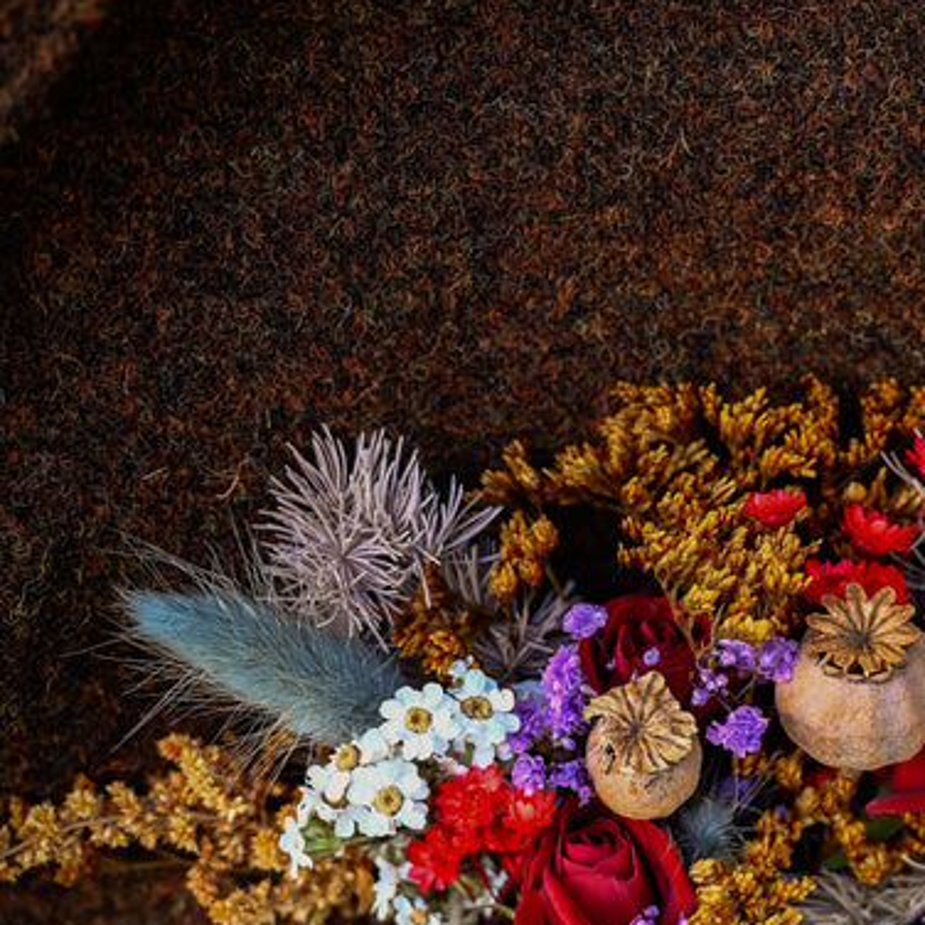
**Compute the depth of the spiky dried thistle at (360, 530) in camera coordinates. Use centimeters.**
23.1

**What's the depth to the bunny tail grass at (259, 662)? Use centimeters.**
22.3

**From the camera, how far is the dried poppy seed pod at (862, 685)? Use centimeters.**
21.0

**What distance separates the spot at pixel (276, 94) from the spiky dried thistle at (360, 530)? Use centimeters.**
6.7

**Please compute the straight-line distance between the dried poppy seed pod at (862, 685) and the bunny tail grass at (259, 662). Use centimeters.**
8.6

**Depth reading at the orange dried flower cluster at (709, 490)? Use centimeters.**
22.7

